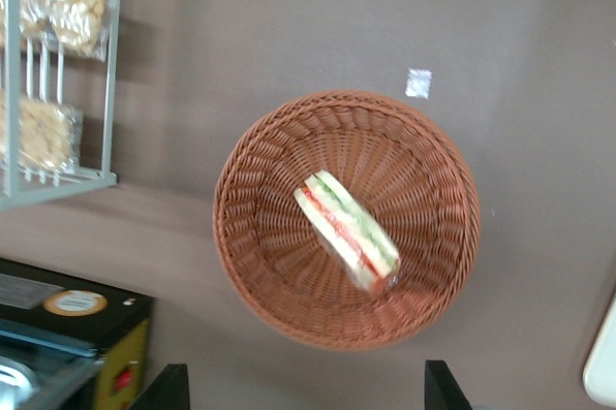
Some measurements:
Q1. Where is the sandwich near (x=349, y=231) relative to my fingertips, in my own frame?
A: left by 30 mm, up by 1 mm, forward by 244 mm
B: right by 30 mm, up by 1 mm, forward by 244 mm
A1. B

Q2. How far is the basket near (x=253, y=276) displaced sideways from the gripper fingers?
A: left by 83 mm
B: right by 83 mm
A2. A

Q3. How far is it, along the gripper's heading, from the fingertips to the basket near (x=253, y=276)?
A: 314 mm
B: 479 mm
A3. A

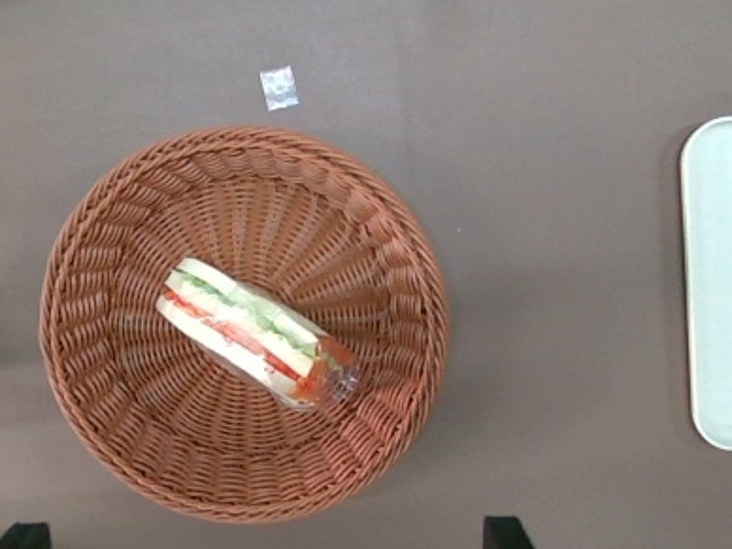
Q4. How far is the basket near (x=114, y=385) displaced sideways from the gripper fingers?
A: right by 144 mm
B: left by 144 mm
A4. B

Q5. How far is it, along the gripper's heading, from the fingertips to the basket near (x=114, y=385)?
A: 558 mm
B: 397 mm
C: 282 mm
D: 200 mm
A5. B

